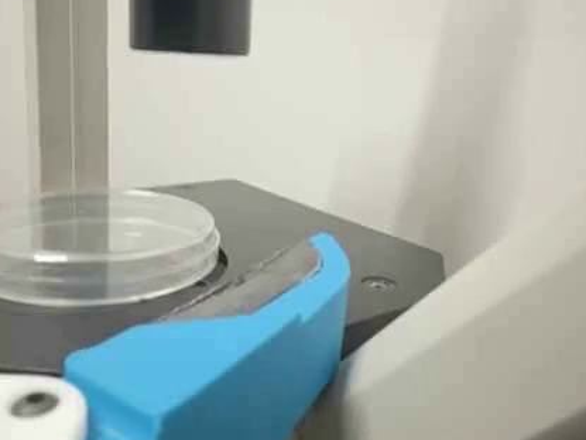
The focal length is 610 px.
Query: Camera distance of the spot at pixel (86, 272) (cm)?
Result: ~18.8 cm
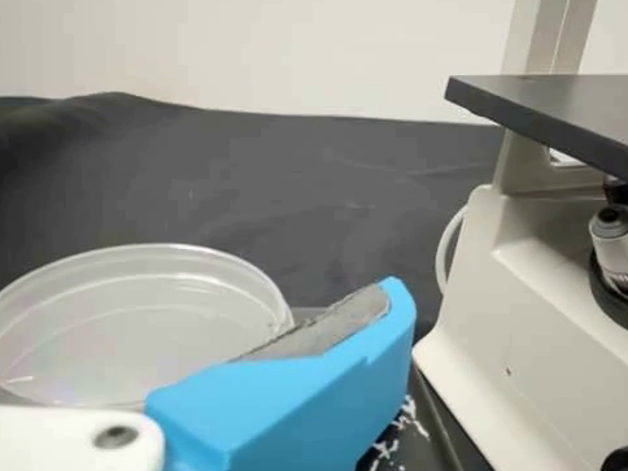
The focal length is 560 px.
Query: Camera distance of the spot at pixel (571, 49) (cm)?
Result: ~30.3 cm
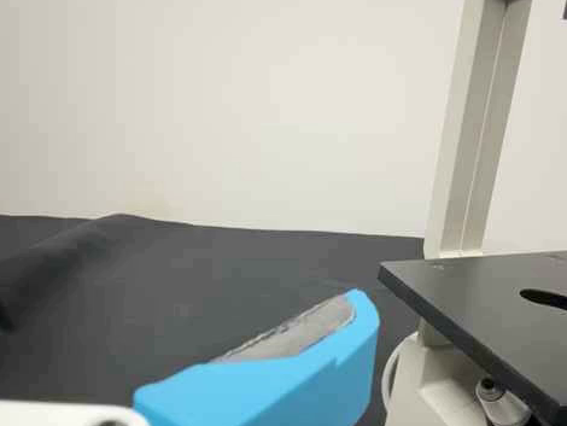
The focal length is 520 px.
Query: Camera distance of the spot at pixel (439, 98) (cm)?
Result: ~84.4 cm
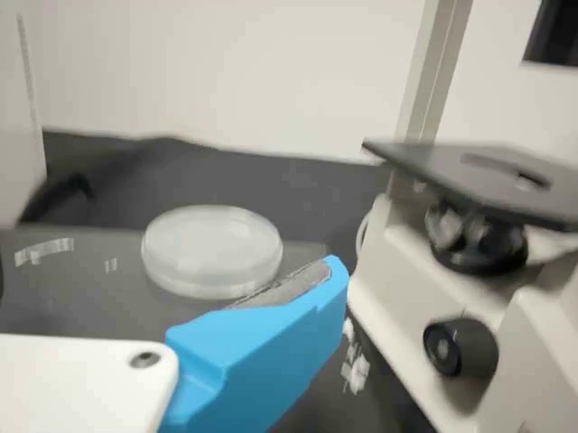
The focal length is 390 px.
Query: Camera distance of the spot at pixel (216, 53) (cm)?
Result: ~88.3 cm
